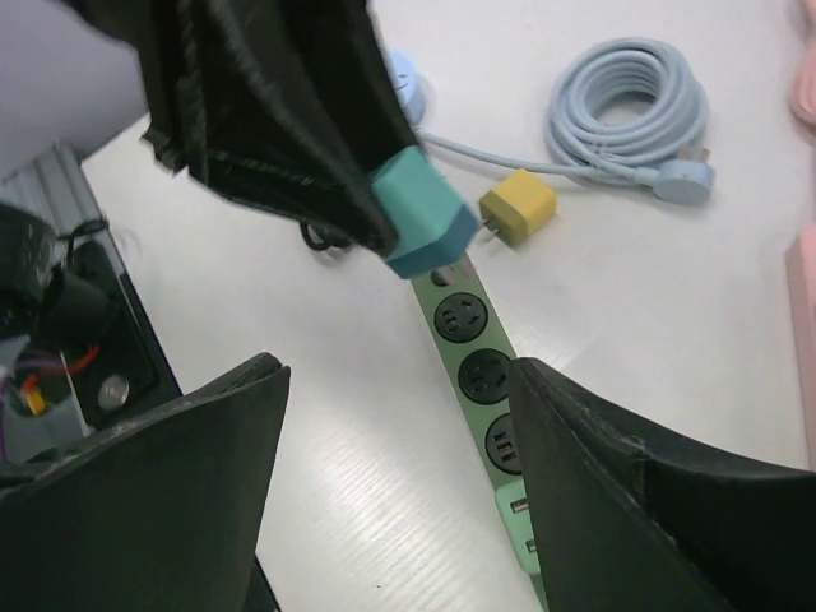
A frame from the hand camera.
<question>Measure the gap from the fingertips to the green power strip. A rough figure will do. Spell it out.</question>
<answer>nineteen centimetres</answer>
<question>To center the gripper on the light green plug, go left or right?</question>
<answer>right</answer>
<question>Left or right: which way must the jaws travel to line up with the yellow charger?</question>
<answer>right</answer>
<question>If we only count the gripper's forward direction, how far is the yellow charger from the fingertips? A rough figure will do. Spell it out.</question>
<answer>twenty centimetres</answer>
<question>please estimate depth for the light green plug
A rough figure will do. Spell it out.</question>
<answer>twenty-three centimetres</answer>
